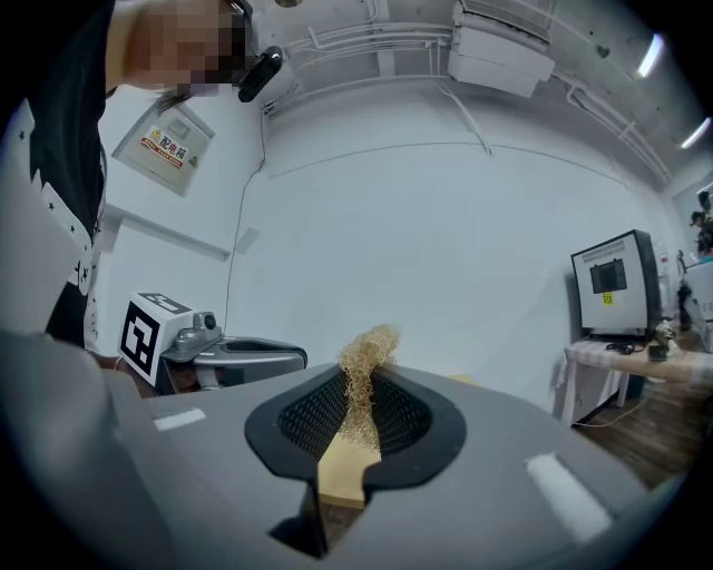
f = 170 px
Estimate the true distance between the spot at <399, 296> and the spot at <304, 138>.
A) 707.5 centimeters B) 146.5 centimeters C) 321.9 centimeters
B
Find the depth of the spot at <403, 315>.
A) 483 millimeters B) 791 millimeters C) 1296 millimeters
B
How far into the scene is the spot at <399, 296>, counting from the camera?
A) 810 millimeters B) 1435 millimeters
A
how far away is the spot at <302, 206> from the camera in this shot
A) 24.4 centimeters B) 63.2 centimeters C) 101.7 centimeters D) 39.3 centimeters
C
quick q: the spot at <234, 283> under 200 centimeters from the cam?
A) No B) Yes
B
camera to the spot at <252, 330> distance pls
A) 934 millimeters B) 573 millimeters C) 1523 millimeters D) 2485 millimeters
A
